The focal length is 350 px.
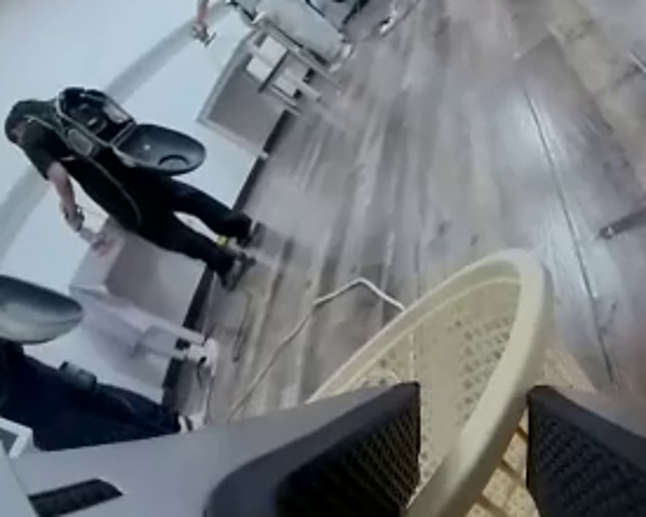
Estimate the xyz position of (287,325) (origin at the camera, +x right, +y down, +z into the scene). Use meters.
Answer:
(-0.104, 0.190, 1.074)

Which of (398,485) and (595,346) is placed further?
(595,346)

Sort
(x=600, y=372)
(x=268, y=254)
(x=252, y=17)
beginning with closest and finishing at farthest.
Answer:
(x=600, y=372) < (x=268, y=254) < (x=252, y=17)

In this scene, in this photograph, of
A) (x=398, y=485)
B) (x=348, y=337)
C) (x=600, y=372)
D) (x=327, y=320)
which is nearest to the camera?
(x=398, y=485)

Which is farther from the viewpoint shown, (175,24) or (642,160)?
(175,24)

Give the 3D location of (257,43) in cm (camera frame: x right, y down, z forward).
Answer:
(-62.3, -164.5, 266.1)

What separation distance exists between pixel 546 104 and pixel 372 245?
48.3cm

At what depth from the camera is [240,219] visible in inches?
83.51

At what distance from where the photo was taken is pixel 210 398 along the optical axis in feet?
4.964

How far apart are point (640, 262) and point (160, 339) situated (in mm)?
2573

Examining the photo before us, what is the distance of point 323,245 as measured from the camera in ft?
3.604

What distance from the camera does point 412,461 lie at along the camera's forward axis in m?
0.106

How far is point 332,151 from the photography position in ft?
5.059

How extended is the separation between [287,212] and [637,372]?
5.055 ft

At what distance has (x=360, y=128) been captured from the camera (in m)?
1.362

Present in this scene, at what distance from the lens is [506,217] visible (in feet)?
1.563

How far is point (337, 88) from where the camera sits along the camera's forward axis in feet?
7.523

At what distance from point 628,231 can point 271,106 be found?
3818 millimetres

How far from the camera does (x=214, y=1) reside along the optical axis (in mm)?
3565

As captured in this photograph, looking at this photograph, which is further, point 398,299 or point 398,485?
point 398,299

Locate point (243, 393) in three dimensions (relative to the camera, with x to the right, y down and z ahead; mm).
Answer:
(-266, 422, 1178)

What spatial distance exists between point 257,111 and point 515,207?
349.9 cm

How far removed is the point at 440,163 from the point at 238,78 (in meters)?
3.352
